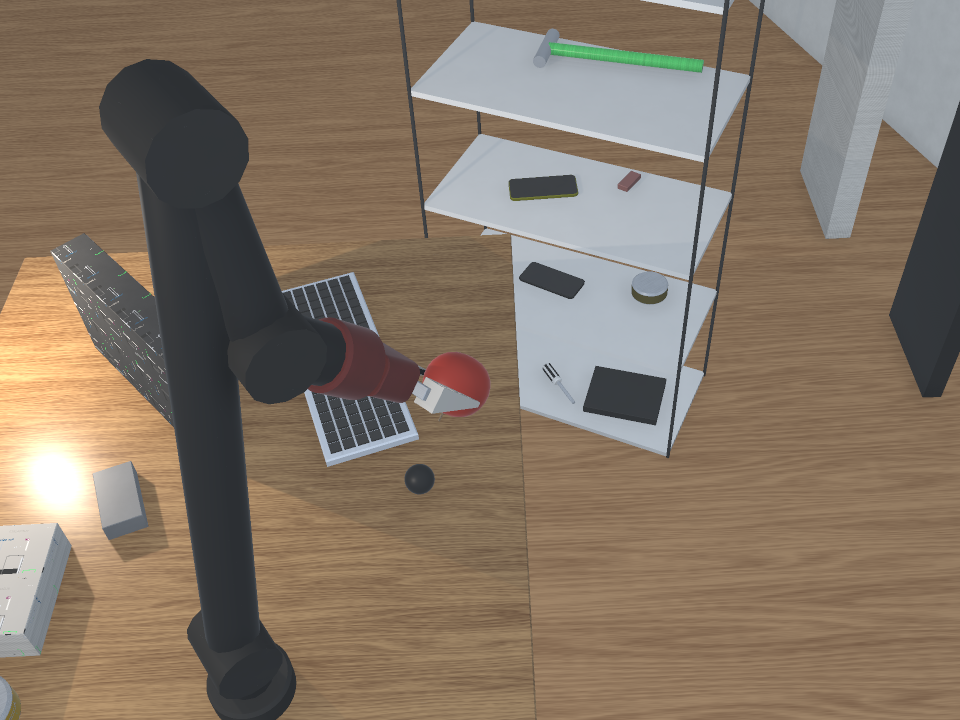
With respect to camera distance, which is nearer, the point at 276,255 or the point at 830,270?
the point at 276,255

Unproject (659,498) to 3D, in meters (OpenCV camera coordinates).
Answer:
(0.420, 0.324, 2.414)

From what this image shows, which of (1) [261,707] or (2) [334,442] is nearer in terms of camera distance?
(1) [261,707]

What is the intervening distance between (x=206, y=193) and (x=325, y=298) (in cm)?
90.3

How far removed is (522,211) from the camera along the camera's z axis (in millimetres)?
2235

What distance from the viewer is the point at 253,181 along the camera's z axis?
10.968 ft

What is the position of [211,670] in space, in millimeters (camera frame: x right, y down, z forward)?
(-279, 322, 1071)

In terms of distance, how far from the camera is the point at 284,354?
0.813 metres

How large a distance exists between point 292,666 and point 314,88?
2874mm

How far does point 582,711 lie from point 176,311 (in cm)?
155.8

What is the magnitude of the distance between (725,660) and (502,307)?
100.2 centimetres

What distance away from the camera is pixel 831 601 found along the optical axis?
2.209 meters

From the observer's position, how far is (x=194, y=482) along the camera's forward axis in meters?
0.898

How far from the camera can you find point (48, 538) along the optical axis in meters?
1.277

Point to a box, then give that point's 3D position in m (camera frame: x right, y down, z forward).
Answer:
(119,500), at (-0.469, 0.183, 1.343)

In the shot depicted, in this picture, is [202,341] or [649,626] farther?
[649,626]

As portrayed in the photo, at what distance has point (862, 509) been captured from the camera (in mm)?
2364

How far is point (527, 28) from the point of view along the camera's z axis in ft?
12.839
